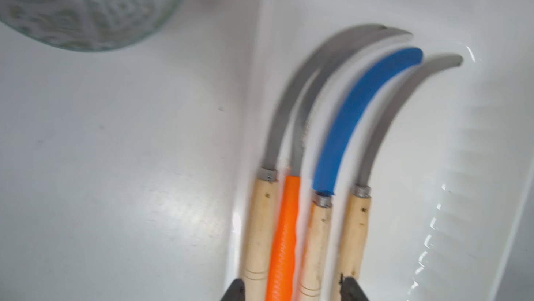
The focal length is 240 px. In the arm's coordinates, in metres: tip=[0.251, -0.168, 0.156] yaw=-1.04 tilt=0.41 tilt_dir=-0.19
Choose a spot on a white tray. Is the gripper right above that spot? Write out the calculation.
White tray: pixel (517, 139)
Spot straight below the gripper: (236, 176)
Gap right in the picture ~ 0.240 m
Gap up in the picture ~ 0.033 m
Picture right, in the arm's axes = (cos(yaw), sin(yaw)) = (cos(-1.04), sin(-1.04)) = (0.506, -0.862)
Picture up, in the arm's axes = (-sin(yaw), cos(yaw)) = (0.862, 0.506)
Move = gap right * picture right + gap up * picture up = 0.240 * (0.506, -0.862) + 0.033 * (0.862, 0.506) = (0.150, -0.190) m
Target = tip + move = (0.251, -0.168) + (0.150, -0.190) = (0.401, -0.358) m
Length of the move = sqrt(0.150**2 + (-0.190)**2) = 0.242 m
Lined up (within 0.02 m)? 0.242 >= 0.02, so no
